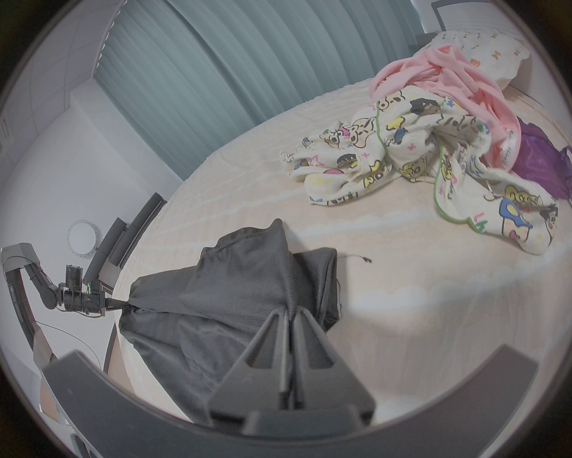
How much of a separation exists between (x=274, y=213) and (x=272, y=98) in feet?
4.566

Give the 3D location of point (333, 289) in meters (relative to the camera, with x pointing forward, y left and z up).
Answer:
(0.115, -0.038, -0.048)

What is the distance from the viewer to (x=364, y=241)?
0.134 metres

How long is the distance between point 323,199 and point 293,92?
1367 mm

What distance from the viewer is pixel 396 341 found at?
76 millimetres

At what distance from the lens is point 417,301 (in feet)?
0.274

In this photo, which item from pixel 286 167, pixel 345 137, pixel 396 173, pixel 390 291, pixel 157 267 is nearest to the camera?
pixel 390 291

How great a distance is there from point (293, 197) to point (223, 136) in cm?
173.8

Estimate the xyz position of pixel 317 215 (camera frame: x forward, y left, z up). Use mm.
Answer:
(182, -38, 17)

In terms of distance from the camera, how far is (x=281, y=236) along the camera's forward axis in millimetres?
162

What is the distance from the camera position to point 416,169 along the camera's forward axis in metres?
0.127

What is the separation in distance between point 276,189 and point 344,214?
0.138 m

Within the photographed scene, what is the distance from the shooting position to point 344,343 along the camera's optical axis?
0.093m

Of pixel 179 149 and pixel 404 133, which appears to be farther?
pixel 179 149

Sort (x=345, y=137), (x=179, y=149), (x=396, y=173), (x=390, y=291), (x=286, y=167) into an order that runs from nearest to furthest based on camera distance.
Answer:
1. (x=390, y=291)
2. (x=396, y=173)
3. (x=345, y=137)
4. (x=286, y=167)
5. (x=179, y=149)

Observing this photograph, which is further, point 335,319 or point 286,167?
point 286,167

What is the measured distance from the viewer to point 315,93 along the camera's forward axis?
38.60 inches

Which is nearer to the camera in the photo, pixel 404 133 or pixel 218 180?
pixel 404 133

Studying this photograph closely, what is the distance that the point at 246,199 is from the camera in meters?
0.301

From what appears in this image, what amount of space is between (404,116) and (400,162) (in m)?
0.050

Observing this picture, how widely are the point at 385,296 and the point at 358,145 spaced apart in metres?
0.159

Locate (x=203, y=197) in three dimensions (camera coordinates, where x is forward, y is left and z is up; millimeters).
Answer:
(488, 285, 110)

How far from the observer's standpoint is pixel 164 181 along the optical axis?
1.945 m
